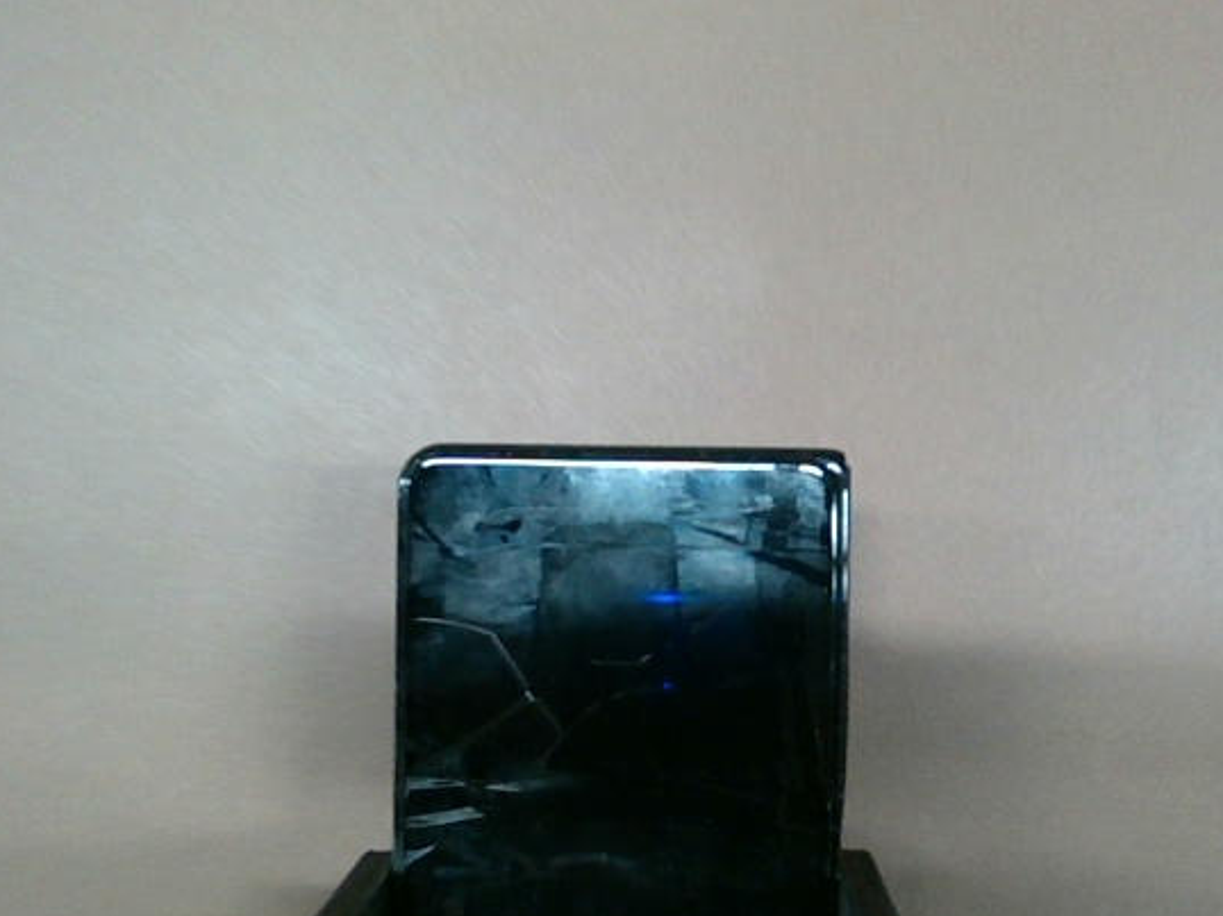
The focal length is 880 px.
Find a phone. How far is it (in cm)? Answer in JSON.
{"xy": [621, 617], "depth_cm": 13.4}
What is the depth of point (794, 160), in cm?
17.0
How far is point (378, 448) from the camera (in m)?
0.17
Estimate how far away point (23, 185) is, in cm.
16.0
